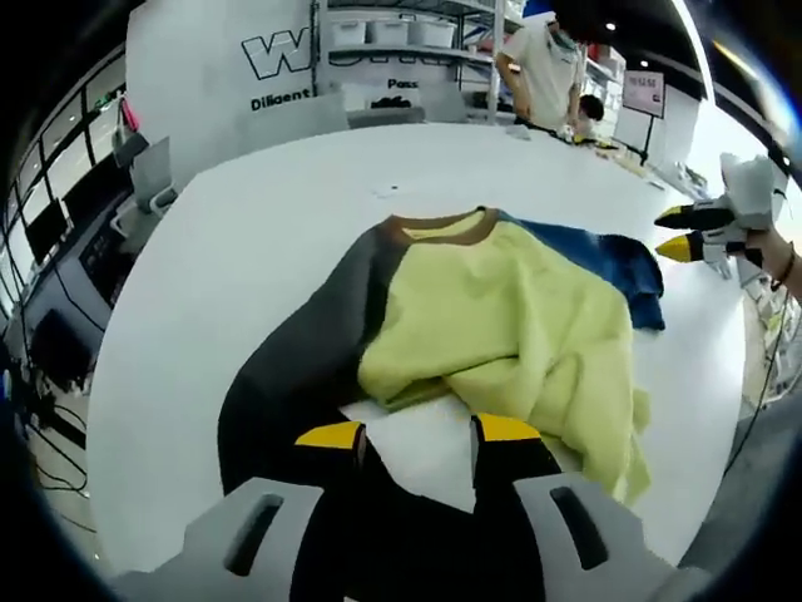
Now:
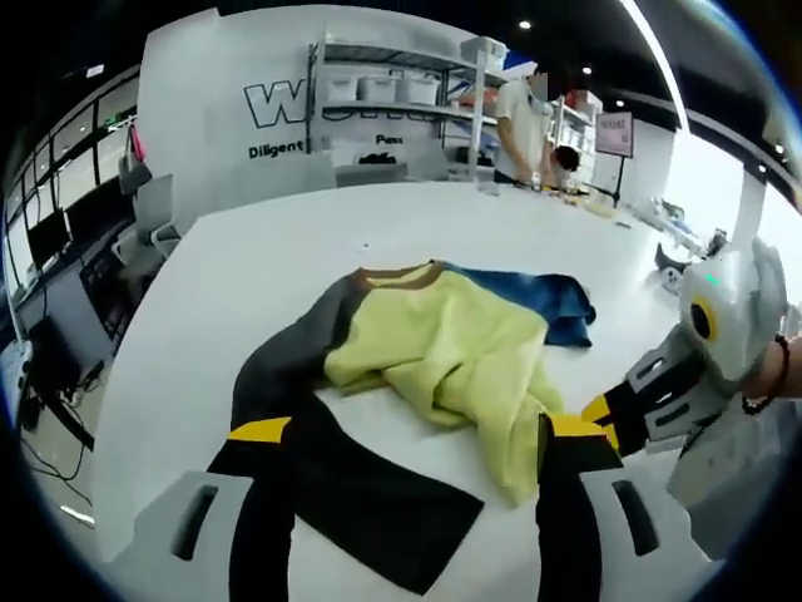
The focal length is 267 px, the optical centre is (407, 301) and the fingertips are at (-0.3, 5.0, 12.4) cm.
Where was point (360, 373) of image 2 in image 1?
[412, 381]
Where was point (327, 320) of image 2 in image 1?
[356, 294]
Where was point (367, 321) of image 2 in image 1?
[411, 294]
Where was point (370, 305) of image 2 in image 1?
[411, 268]
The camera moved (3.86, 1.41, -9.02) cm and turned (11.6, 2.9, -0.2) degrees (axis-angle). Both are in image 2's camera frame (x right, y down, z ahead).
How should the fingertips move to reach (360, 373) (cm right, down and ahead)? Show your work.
Match in image 1: (412, 381)
Lens distortion: small
With the camera's turn undone = (412, 381) rotated by (-11.6, -2.9, 0.2) degrees = (398, 445)
Shift in y = 445 - 373 = 72 px
Pixels from centre = 445 - 301 = 144 px
Depth = (focal length * move down - pixels from centre * move ahead) / shift = (267 * 1.41 - 144 * (-9.02)) / 72 = (376.47 - (-1298.88)) / 72 = 1675.35 / 72 = 23.3 cm
Right of the camera ~ -4.3 cm
Down from the camera ~ 6.5 cm
Offset = (right, down, depth) - fingertips = (-4.3, 6.5, 23.3) - (-0.3, 5.0, 12.4) = (-4.0, 1.5, 10.9) cm
Would closing now pinch that exact spot? no
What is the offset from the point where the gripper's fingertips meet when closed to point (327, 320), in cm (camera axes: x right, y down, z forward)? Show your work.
Match in image 1: (356, 294)
Lens distortion: small
With the camera's turn undone = (356, 294) rotated by (-11.6, -2.9, 0.2) degrees = (341, 349)
Shift in y = 349 - 320 = 29 px
Pixels from centre = 349 - 301 = 48 px
Depth = (focal length * move down - pixels from centre * move ahead) / shift = (267 * 1.41 - 48 * (-9.02)) / 29 = (376.47 - (-432.96)) / 29 = 809.43 / 29 = 27.9 cm
Right of the camera ~ -8.6 cm
Down from the camera ~ 2.1 cm
Offset = (right, down, depth) - fingertips = (-8.6, 2.1, 27.9) - (-0.3, 5.0, 12.4) = (-8.3, -2.9, 15.5) cm
Would closing now pinch that exact spot? no
